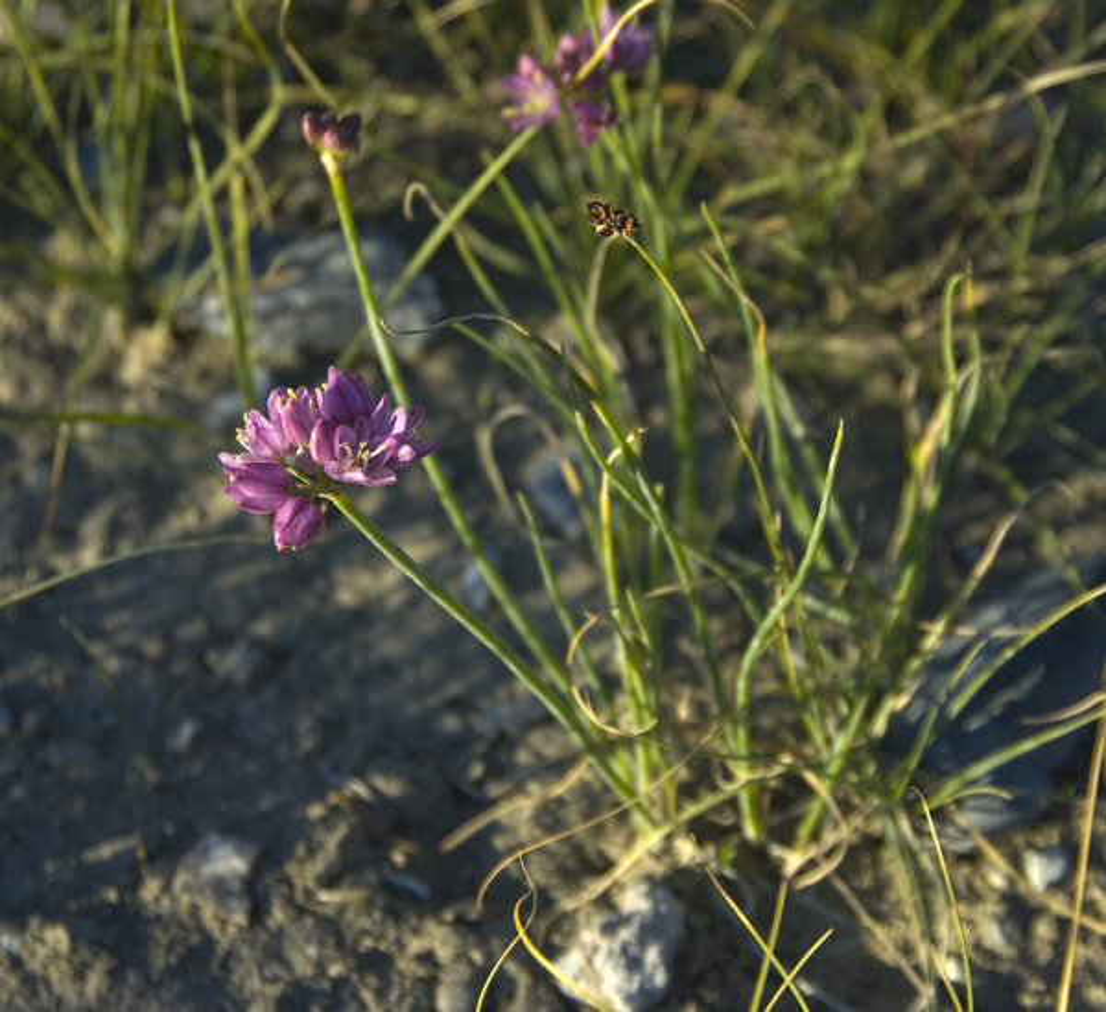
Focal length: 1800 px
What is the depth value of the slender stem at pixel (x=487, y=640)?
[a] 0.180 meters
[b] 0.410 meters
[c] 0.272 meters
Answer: c
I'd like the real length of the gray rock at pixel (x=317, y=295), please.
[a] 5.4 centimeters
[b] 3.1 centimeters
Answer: a
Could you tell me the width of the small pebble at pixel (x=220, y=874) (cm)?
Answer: 1.5 centimeters
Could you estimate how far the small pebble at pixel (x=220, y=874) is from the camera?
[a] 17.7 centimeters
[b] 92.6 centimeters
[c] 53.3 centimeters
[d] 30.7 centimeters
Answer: d
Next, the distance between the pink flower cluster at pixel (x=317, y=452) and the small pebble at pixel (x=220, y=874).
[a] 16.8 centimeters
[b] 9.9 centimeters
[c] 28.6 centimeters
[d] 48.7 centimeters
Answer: b
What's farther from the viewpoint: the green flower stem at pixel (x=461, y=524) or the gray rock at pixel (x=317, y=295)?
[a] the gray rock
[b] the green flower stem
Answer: a
